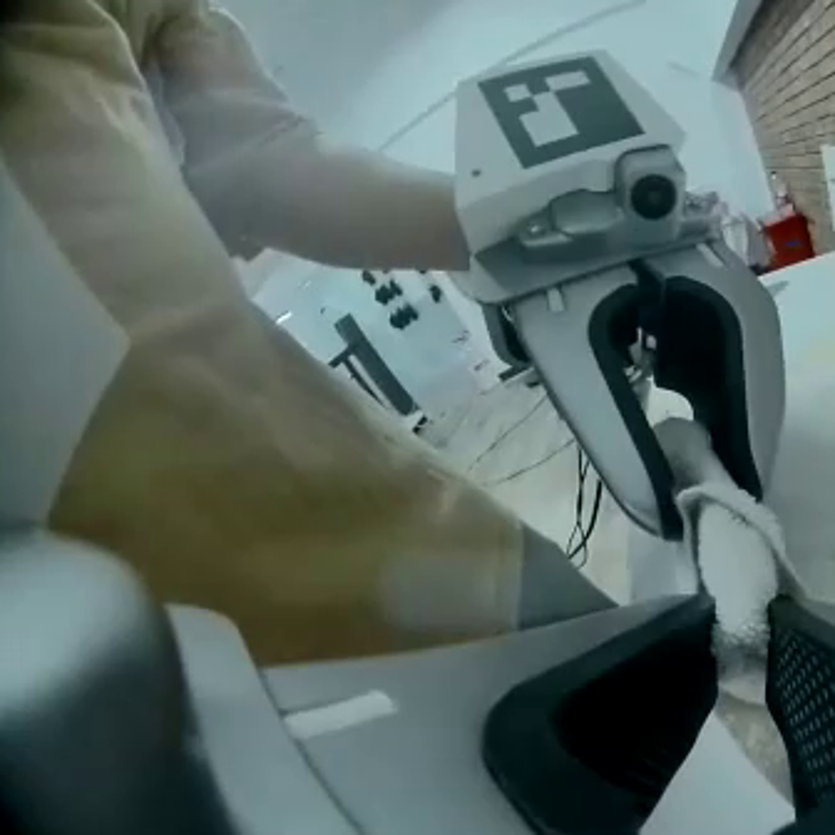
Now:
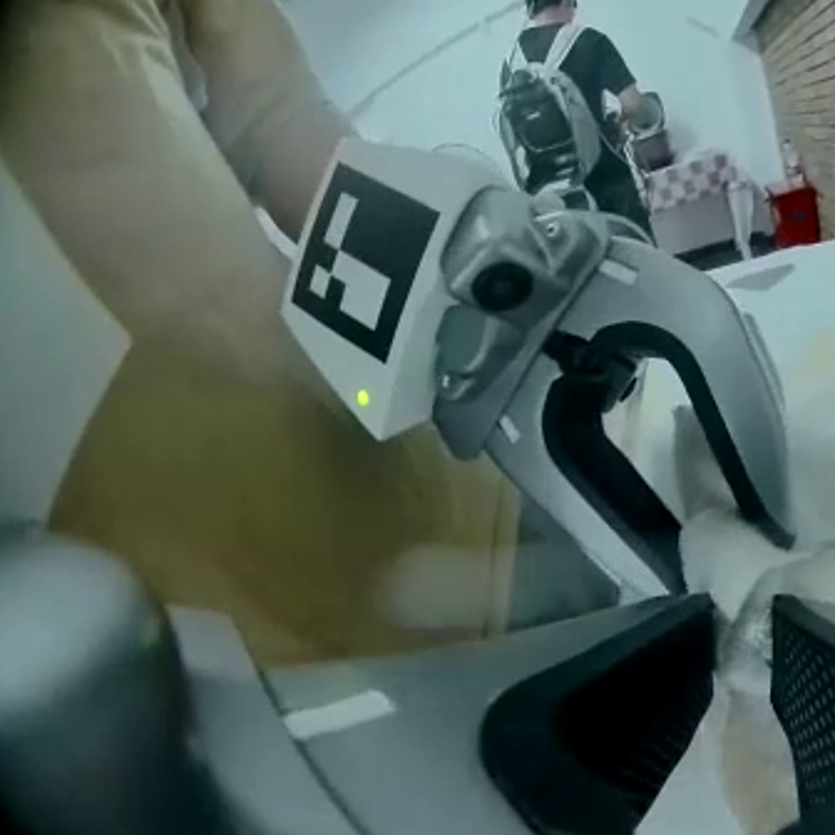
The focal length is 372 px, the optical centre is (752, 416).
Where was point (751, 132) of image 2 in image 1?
[739, 168]
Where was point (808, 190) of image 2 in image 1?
[799, 217]
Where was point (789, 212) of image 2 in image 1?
[782, 242]
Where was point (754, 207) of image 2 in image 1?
[748, 241]
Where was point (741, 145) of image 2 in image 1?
[731, 181]
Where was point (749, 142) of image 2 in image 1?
[738, 178]
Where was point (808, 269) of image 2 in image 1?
[802, 283]
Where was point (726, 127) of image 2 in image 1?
[715, 166]
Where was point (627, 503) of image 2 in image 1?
moved
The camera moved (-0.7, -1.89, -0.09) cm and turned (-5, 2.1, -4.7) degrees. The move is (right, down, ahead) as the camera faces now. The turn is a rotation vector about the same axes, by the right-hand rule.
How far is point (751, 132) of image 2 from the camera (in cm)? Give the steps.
In image 1: (739, 168)
Lens distortion: too large to triangulate
Depth ≈ 200.4 cm
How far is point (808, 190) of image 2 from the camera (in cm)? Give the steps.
In image 1: (799, 217)
Lens distortion: too large to triangulate
Depth ≈ 167.8 cm
